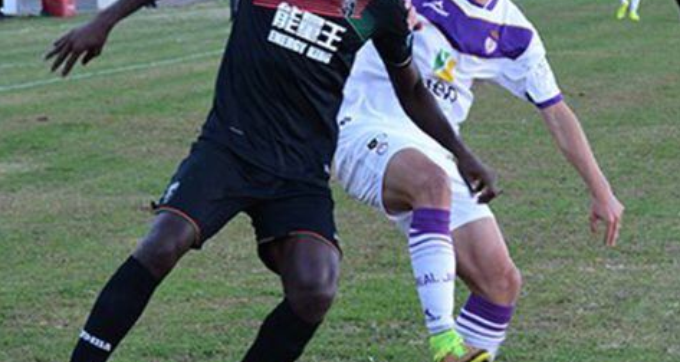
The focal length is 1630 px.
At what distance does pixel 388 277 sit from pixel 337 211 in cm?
219

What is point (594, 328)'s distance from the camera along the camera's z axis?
24.4ft

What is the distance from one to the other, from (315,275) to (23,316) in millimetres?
2741

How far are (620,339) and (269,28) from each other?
8.67 feet

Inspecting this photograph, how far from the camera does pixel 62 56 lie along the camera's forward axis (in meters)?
5.37

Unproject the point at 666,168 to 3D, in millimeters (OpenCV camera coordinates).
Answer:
(2469, -93, 12242)

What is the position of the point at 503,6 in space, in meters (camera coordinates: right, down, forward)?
(0.63, -0.67, 6.26)

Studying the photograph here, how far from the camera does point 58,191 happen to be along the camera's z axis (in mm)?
11293

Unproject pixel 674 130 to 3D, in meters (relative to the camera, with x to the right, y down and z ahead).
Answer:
(2.97, -0.45, 14.34)

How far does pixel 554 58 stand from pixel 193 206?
16.4 meters

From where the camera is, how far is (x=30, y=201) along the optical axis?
10.9 meters

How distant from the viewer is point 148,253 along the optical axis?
514 cm

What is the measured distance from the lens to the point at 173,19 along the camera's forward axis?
94.5ft

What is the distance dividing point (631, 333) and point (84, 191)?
509 centimetres

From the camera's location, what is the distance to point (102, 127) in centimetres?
1452

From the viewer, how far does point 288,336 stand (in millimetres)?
5355

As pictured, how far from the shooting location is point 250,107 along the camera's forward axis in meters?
5.38

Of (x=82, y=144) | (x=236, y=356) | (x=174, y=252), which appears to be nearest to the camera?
(x=174, y=252)

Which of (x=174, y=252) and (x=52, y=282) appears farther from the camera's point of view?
(x=52, y=282)

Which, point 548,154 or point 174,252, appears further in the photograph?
point 548,154

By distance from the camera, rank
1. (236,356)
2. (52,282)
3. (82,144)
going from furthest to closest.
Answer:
1. (82,144)
2. (52,282)
3. (236,356)

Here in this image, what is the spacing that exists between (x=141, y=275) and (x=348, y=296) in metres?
3.07

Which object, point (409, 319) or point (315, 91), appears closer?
point (315, 91)
